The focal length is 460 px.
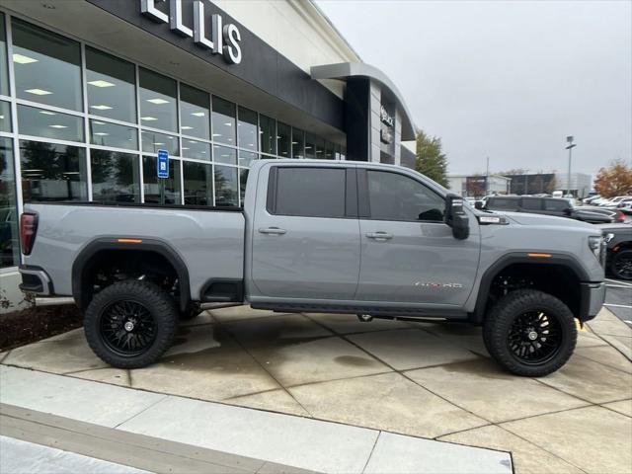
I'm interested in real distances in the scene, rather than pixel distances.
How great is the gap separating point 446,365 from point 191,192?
327 inches

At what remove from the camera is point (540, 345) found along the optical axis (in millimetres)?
4609

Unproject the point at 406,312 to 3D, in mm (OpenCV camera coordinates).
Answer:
(905, 757, 4570)

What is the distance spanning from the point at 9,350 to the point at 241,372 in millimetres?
2828

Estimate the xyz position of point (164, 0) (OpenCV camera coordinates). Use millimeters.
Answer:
(-2669, -4164, 8031)

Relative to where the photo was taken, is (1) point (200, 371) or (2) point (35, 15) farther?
(2) point (35, 15)

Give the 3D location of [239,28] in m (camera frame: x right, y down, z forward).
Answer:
(-1.75, -4.78, 10.43)

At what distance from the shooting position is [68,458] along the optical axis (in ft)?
10.1

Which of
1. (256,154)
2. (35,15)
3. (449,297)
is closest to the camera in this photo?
(449,297)

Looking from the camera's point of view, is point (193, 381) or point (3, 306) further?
point (3, 306)

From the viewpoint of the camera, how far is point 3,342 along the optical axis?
536 cm

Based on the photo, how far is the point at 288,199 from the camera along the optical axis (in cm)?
470

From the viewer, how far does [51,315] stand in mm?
6227

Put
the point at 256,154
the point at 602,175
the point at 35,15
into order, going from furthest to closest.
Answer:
the point at 602,175 > the point at 256,154 > the point at 35,15

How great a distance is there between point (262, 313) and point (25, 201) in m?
4.10

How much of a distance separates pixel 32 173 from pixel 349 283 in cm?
577

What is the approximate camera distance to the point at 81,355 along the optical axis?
5.11 m

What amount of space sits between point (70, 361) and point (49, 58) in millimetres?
5482

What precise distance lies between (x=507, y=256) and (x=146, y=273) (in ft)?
12.3

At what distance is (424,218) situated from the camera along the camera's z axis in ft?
14.9

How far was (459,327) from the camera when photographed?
21.2 ft

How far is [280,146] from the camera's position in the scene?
1683 cm

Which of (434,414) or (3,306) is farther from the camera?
(3,306)
